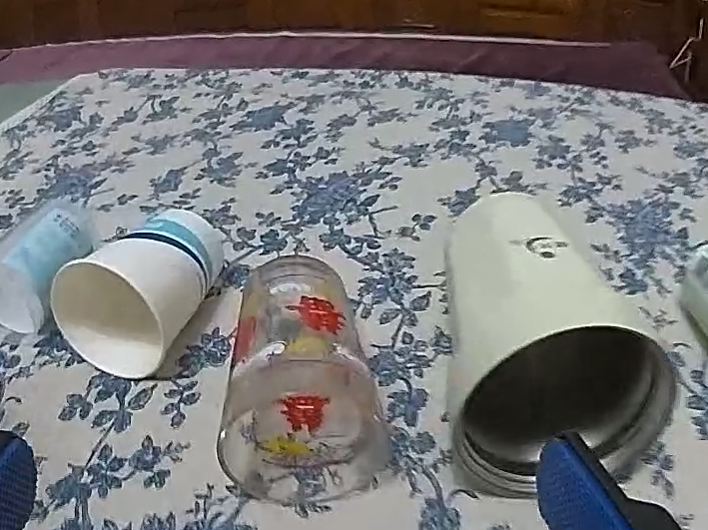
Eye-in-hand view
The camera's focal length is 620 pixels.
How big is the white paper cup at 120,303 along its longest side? 9.9 cm
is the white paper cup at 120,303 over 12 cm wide No
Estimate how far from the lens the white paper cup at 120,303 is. 30.0 cm
